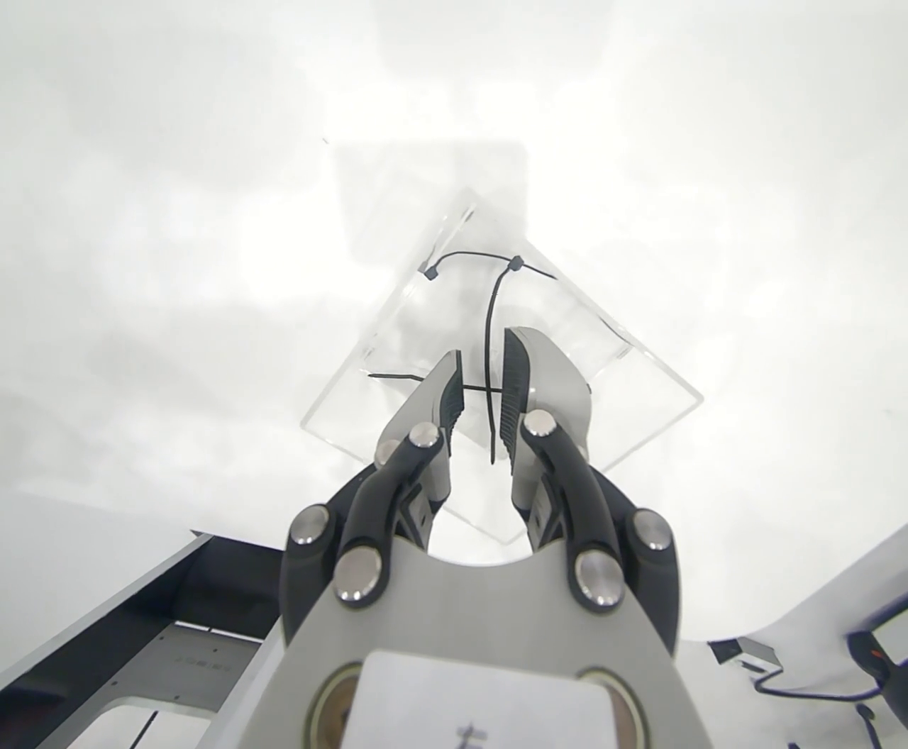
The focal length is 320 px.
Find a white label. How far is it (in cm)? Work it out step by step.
Position in the image: (411, 701)
Endpoints: (355, 699), (609, 699)
Apparent span = 609 - 355 = 254 px
True span ≈ 3.8 cm
Distance = focal length · true span / apparent span = 320 · 3.8 / 254 = 4.8 cm
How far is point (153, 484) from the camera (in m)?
0.188
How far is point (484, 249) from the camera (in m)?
0.124
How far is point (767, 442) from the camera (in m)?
0.161
